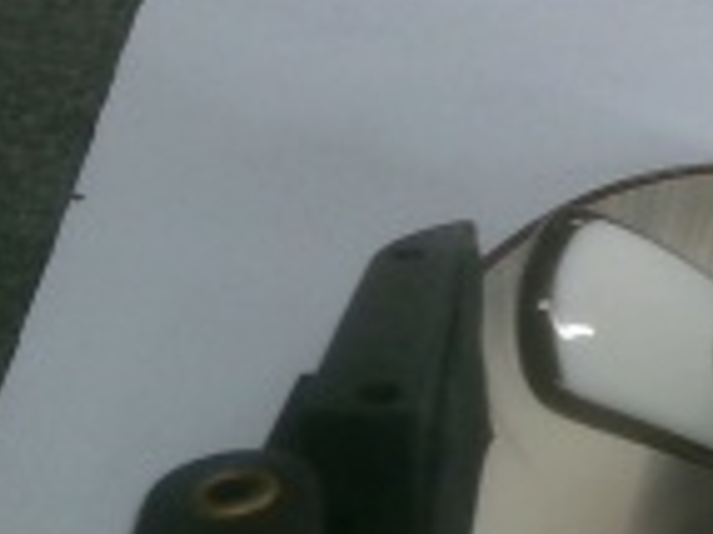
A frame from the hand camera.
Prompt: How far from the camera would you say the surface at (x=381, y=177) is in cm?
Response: 19.9

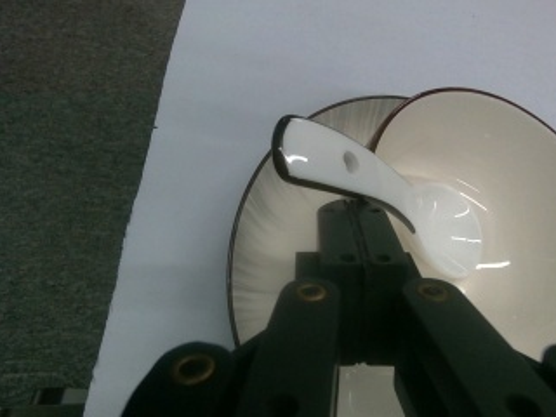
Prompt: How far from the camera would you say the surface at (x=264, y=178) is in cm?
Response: 15.3

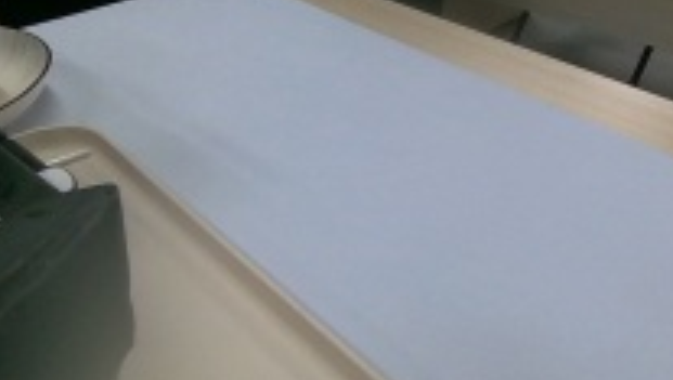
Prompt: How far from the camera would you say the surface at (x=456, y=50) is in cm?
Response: 58.5

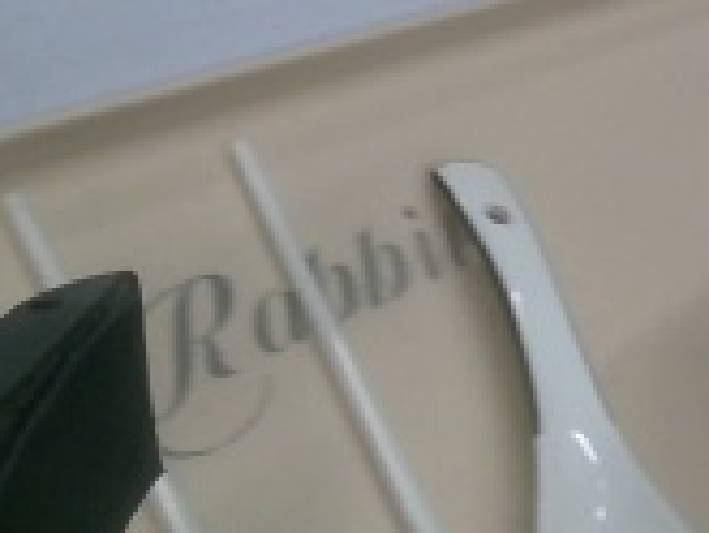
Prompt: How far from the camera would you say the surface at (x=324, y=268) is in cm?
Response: 19.5

